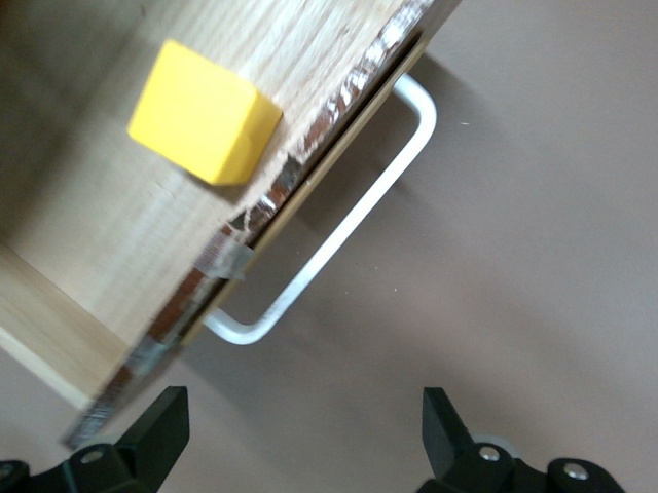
[request] Guess how far the drawer at (93, 256) is from the lens.
A: 0.781 m
B: 0.257 m
C: 0.372 m
D: 0.539 m
[reply] B: 0.257 m
[request] Guess how far the block at (204, 127) is from the lens.
A: 0.126 m
B: 0.087 m
C: 0.185 m
D: 0.059 m
[reply] C: 0.185 m
[request] Guess how far the handle at (332, 242) is from the lens.
A: 0.993 m
B: 0.453 m
C: 0.094 m
D: 0.207 m
[reply] D: 0.207 m
[request] Guess how far the surface at (377, 370) is from the lens.
A: 3.440 m
B: 0.774 m
C: 1.631 m
D: 0.367 m
[reply] D: 0.367 m
[request] Guess how far the surface at (408, 89) is from the lens.
A: 0.129 m
B: 0.189 m
[reply] B: 0.189 m
[request] Guess how far the surface at (304, 402) is from the lens.
A: 0.808 m
B: 0.382 m
[reply] B: 0.382 m
[request] Can you see whether the surface at (278, 345) or the surface at (552, 115) is farther from the camera?
A: the surface at (278, 345)
B: the surface at (552, 115)
[reply] A: the surface at (278, 345)
